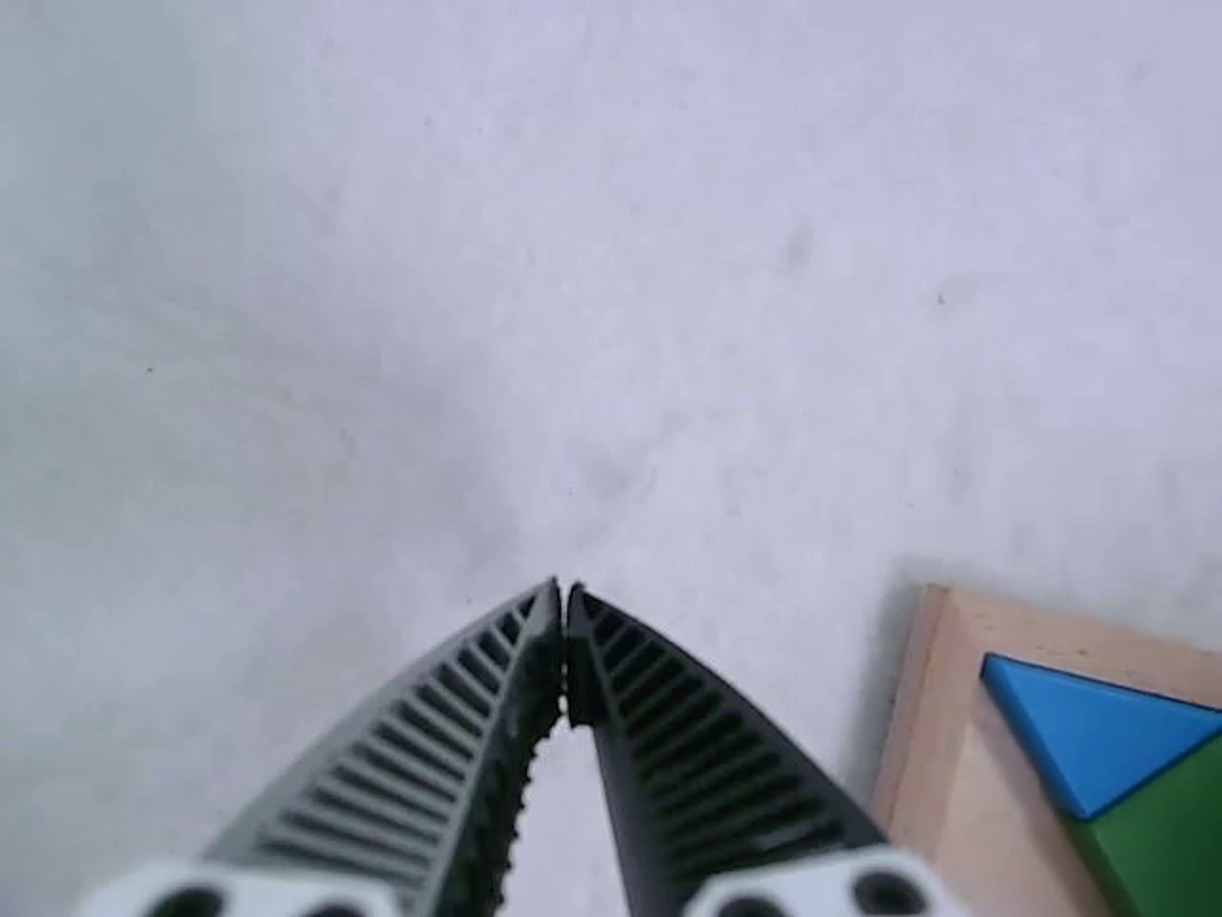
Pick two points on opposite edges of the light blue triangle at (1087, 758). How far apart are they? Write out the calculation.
True size ~ 2.4 cm
Endpoints: (1074, 815), (1106, 683)
Size in pixels = sqrt((1106 - 1074)**2 + (815 - 683)**2) = 136 px
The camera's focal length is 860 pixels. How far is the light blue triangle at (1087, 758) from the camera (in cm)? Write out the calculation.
Depth = focal length * true size / size in pixels = 860 * 2.4 / 136 = 15.2 cm
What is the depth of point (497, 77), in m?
0.157
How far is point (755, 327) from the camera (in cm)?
15.9
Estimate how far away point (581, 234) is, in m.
0.157
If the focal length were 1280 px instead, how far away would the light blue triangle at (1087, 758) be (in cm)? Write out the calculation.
Depth = focal length * true size / size in pixels = 1280 * 2.4 / 136 = 22.6 cm
